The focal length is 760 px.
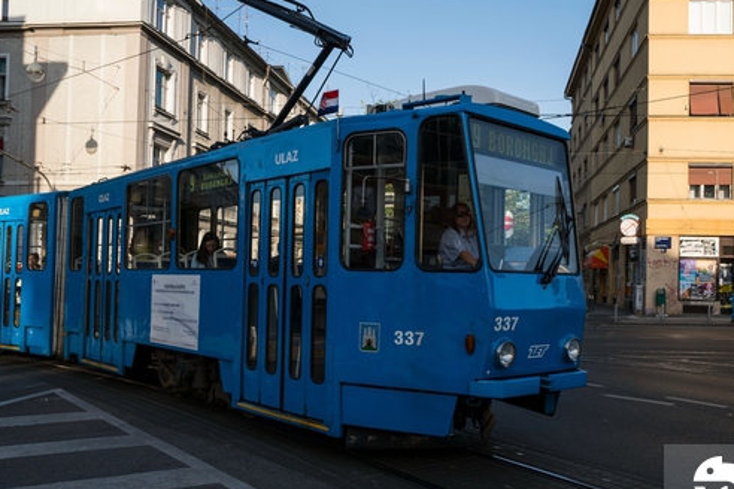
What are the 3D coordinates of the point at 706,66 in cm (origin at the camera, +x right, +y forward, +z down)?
(1505, 3284, -792)

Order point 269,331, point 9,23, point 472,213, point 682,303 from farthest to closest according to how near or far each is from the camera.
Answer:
point 9,23 → point 682,303 → point 269,331 → point 472,213

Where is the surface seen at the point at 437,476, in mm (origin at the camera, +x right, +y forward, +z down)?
(605, 6397, 1982)

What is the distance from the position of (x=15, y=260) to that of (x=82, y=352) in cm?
345

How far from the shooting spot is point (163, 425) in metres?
8.65

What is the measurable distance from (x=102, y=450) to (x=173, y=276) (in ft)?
9.77

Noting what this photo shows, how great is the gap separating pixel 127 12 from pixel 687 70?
2581 centimetres

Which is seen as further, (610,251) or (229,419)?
(610,251)

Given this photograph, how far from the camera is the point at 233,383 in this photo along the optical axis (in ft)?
27.7

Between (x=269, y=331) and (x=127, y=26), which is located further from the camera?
(x=127, y=26)

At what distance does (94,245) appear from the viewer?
12700 mm

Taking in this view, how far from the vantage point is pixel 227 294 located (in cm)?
869

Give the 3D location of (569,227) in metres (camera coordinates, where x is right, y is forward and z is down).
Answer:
(1.94, 7.16, -0.17)

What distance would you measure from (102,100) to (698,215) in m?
28.0

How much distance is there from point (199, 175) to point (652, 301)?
27567mm

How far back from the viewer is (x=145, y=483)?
6.24 meters

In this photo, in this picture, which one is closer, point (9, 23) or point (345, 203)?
point (345, 203)

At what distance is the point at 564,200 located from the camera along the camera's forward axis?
7141 mm

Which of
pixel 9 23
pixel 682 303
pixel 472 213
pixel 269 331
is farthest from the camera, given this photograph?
pixel 9 23

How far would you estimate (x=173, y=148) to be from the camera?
40.8 m

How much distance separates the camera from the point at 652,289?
32.8m

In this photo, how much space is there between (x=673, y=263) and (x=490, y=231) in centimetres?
2913

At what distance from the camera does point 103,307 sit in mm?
12254
